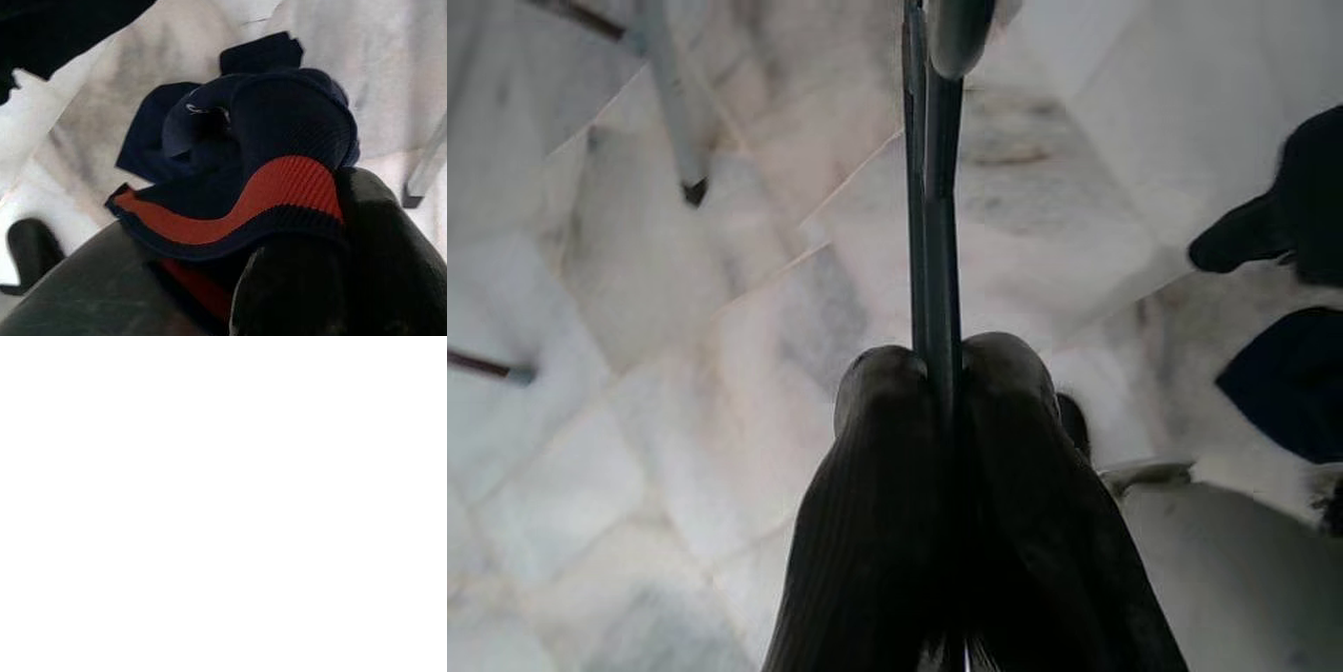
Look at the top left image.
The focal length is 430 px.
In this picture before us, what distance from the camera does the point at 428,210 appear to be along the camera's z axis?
1.952 ft

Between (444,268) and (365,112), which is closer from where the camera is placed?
(444,268)

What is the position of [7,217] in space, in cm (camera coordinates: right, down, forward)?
(-32.4, 7.4, 66.5)

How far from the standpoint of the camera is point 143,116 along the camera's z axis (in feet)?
1.99

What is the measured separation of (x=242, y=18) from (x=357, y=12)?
6.44 inches

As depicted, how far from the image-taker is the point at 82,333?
116mm

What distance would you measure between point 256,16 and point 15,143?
0.40 metres

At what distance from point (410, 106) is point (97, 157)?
460 mm

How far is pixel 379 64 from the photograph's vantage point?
591mm

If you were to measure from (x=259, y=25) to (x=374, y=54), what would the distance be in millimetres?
170

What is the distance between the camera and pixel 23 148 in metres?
0.66

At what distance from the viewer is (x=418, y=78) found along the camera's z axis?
23.03 inches

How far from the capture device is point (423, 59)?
0.58m

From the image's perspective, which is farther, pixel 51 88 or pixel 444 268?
pixel 51 88

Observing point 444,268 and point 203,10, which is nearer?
point 444,268

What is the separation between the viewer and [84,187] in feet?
2.12

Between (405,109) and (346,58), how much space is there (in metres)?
0.11

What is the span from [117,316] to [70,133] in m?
0.57

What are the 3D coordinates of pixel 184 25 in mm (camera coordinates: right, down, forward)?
(-55, -206, 621)

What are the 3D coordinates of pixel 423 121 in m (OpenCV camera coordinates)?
(0.286, -0.066, 0.587)

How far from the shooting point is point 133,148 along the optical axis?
2.011 ft
